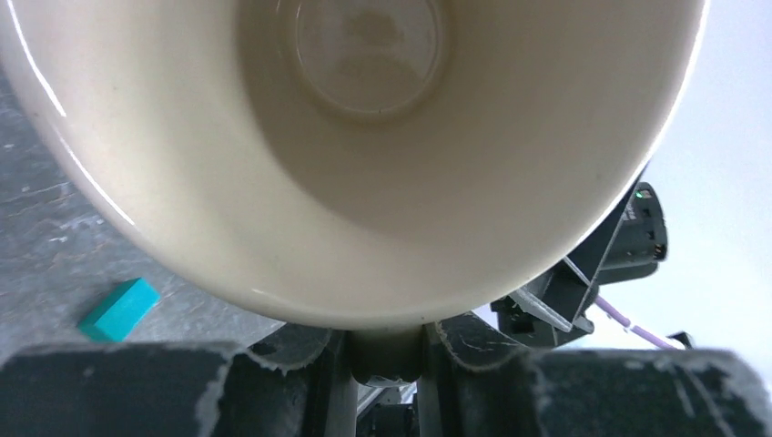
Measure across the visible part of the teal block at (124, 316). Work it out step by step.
True size ~ 3.2 cm
Edge pixels: (106, 298), (134, 326)
Size in pixels = sqrt((134 - 106)**2 + (326 - 298)**2) = 40 px
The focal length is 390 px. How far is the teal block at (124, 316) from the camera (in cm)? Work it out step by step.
Distance from the camera = focal length * true size / size in pixels = 390 * 3.2 / 40 = 31.2 cm
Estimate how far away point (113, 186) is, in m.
0.069
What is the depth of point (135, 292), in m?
0.317
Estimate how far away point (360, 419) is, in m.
0.606
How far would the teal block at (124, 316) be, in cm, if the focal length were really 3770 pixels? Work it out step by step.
Distance from the camera = focal length * true size / size in pixels = 3770 * 3.2 / 40 = 301.6 cm
